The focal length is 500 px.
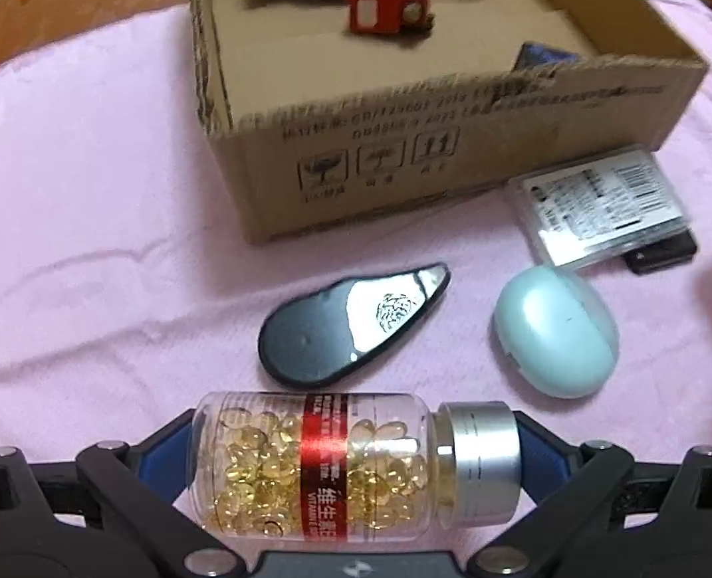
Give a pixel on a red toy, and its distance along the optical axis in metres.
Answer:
(388,8), 0.257 metres

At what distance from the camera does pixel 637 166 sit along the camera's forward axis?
0.232 metres

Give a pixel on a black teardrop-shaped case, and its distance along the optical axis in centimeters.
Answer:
(349, 323), 20.2 centimeters

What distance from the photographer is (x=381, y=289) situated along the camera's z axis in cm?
20.9

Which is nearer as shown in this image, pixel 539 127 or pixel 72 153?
pixel 539 127

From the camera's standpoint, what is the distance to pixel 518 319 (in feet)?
0.637

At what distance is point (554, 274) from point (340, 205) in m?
0.100

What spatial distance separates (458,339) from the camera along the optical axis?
0.690 feet

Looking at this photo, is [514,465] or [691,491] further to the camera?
[514,465]

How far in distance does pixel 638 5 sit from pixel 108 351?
348 millimetres

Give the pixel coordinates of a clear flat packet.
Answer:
(601, 205)

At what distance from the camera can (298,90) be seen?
25.5cm

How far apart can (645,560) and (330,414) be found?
0.291 feet

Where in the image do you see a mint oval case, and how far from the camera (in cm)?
[556, 337], 18.8 cm

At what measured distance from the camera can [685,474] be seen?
0.247 ft

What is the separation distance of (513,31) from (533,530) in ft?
1.040

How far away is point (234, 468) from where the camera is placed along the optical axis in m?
0.116

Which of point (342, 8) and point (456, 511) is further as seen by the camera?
point (342, 8)

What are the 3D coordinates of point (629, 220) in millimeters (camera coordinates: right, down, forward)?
(137, -35, 220)

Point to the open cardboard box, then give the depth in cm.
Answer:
[428,144], 19.9 cm

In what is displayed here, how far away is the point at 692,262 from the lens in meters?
0.231

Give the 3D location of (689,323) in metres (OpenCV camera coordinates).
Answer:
(0.172, 0.017, 0.214)
